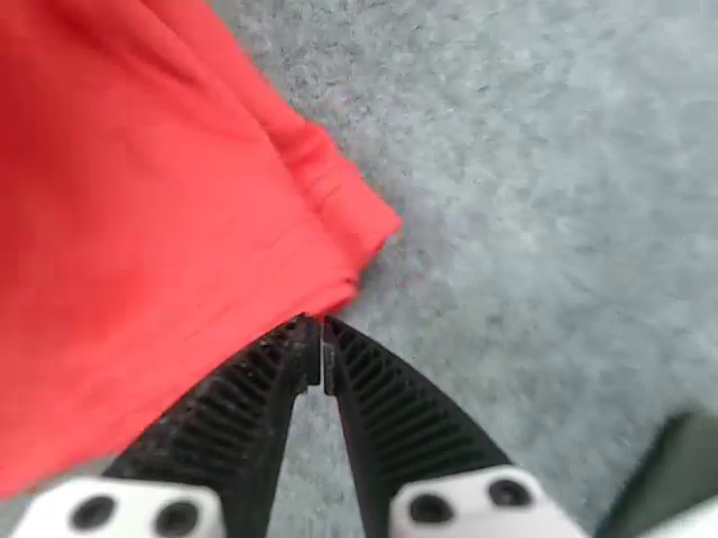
what depth is the red shirt at (136, 213) at
Report lengths in m. Just the number.
0.161

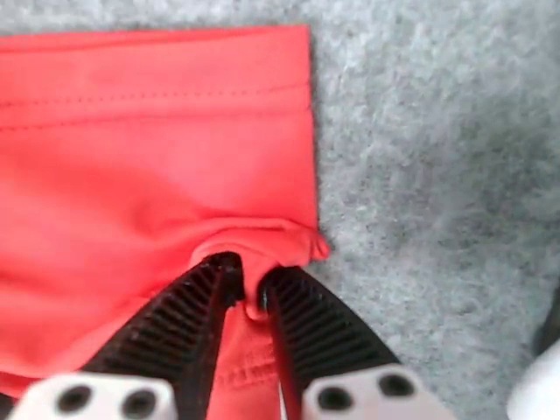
what depth is pixel (390, 385) at
Report lengths in m. Just the number.
0.077

